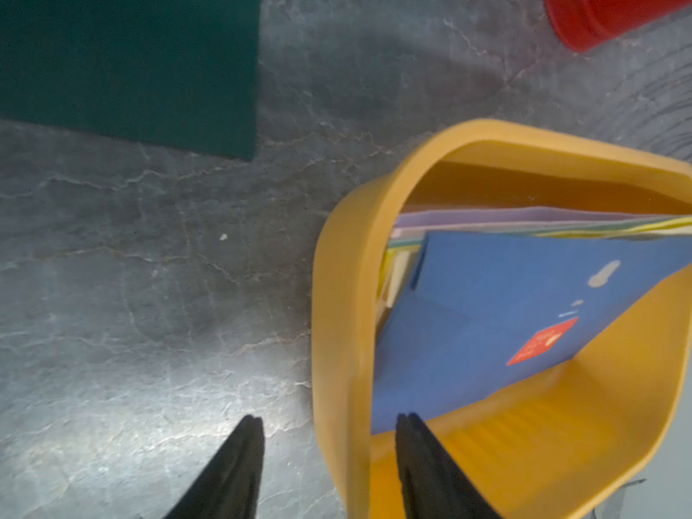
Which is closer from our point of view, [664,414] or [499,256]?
[499,256]

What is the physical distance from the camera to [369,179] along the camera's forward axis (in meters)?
0.147

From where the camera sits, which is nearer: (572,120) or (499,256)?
(499,256)

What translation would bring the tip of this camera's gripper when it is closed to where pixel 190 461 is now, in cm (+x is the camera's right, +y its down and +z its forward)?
(-6.1, 3.0, 2.6)

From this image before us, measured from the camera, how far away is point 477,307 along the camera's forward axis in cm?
12.2

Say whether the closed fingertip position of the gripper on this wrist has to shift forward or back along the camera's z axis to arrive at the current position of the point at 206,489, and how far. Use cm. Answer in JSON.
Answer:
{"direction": "back", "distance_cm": 3.4}

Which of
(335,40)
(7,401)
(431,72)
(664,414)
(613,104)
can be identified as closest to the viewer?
(7,401)

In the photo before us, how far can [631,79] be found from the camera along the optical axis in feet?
0.833

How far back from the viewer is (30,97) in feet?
0.279

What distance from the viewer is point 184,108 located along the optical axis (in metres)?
0.105

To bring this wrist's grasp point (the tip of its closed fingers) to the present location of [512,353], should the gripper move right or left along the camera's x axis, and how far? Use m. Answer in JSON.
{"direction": "right", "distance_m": 0.096}

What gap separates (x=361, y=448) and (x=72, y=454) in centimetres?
10.8

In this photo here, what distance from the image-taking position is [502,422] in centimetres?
21.1

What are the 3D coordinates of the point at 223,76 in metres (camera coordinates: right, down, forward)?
(-0.048, -0.067, 0.111)

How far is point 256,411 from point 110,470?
57 mm

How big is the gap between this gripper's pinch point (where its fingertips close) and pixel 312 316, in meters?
0.043

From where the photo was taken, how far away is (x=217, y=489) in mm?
61

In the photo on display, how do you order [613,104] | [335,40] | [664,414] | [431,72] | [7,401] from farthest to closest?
[613,104] > [664,414] > [431,72] > [335,40] > [7,401]

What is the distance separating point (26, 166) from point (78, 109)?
0.077ft

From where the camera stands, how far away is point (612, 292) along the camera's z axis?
0.538 feet

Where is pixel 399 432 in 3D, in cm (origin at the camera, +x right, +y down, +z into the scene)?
(1.7, 5.1, 9.2)

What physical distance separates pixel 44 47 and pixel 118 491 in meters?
0.150

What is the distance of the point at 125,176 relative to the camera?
0.099 meters

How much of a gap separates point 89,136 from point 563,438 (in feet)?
0.981

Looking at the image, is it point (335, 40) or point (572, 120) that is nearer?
point (335, 40)

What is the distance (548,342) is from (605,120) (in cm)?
18.4

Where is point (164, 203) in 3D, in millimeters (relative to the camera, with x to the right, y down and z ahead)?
(-69, -20, 106)
